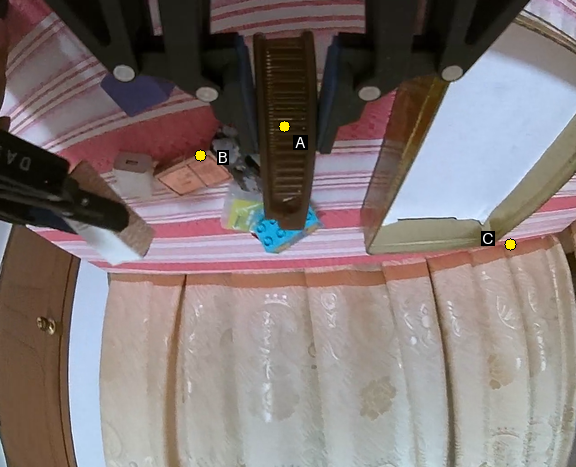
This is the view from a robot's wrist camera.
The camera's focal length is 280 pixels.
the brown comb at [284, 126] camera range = 10.6 centimeters
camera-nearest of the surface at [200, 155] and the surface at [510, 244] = The surface at [200, 155]
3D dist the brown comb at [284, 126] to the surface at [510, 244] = 60.2 centimeters
